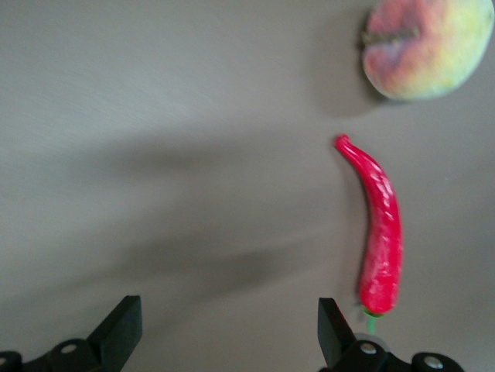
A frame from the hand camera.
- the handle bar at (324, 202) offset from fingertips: No handle bar in this image
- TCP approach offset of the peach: 34 millimeters
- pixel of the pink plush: Not found
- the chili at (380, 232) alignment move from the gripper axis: Right by 121 millimeters / up by 18 millimeters
